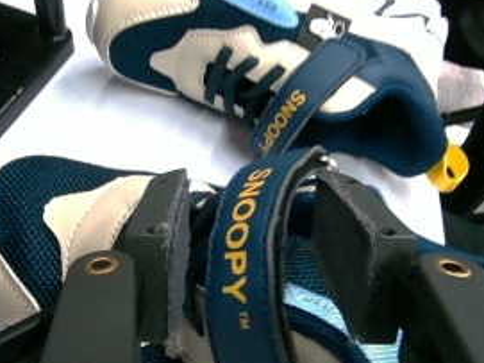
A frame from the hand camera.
Do you know how wide the navy strap at <333, 63> is?

2.0 centimetres

Along whichever side is longest, how long is the navy strap at <333, 63>?
A. 7.4 centimetres
B. 10.8 centimetres
C. 15.8 centimetres

A

